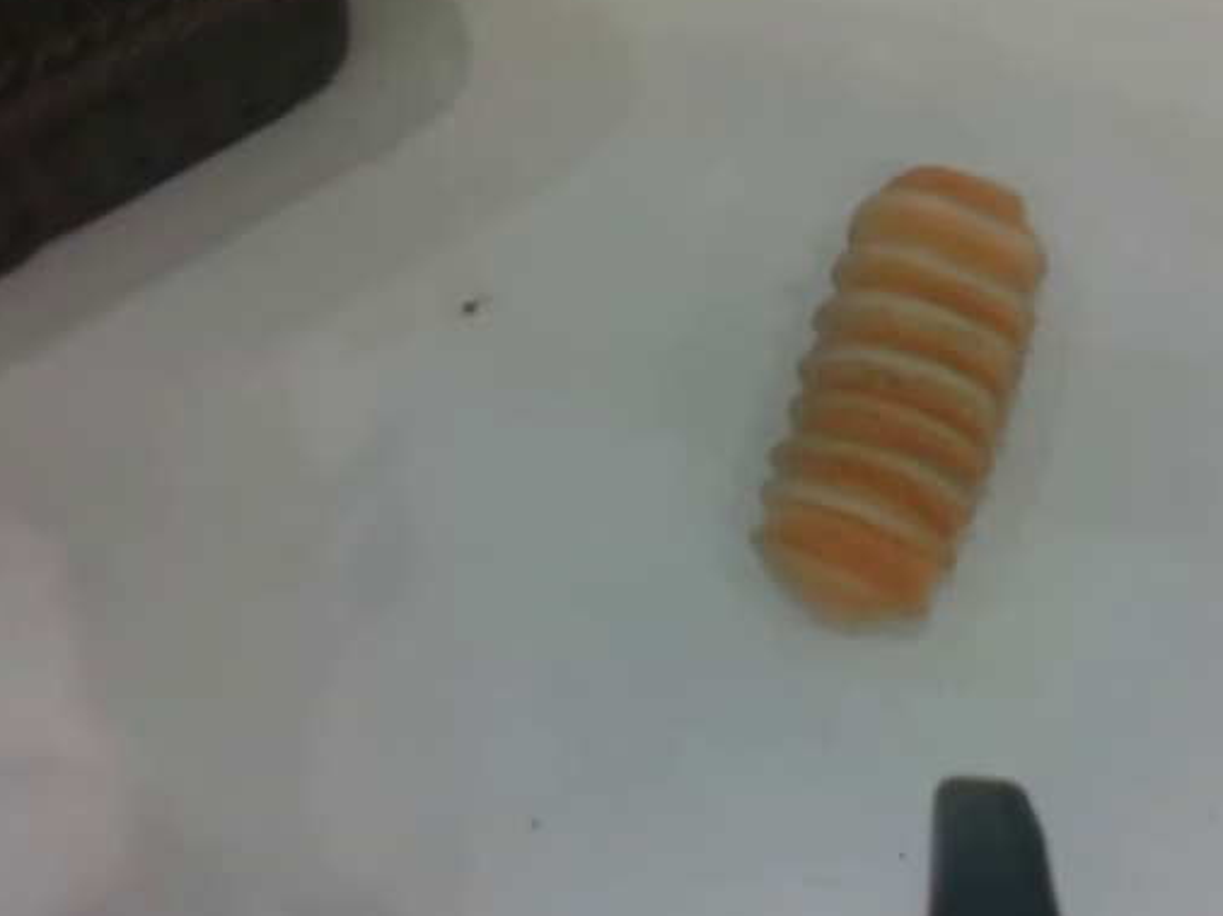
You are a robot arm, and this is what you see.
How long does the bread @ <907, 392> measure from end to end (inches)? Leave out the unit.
5.7
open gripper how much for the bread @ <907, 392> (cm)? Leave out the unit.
6.0
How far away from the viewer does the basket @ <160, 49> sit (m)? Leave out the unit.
0.451
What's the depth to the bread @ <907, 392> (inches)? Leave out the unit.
16.5
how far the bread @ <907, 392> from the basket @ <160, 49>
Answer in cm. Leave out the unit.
25.0
